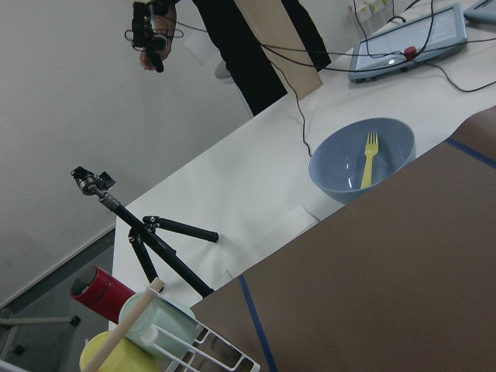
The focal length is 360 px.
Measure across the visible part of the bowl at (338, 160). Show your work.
Physical size ≈ 18.9 cm
Opposite edges: (316, 184), (406, 125)
Size in pixels = √((406 − 316)² + (184 − 125)²) = 108 px
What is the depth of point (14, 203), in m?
2.25
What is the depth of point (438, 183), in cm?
51.2
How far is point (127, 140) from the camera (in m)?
2.29
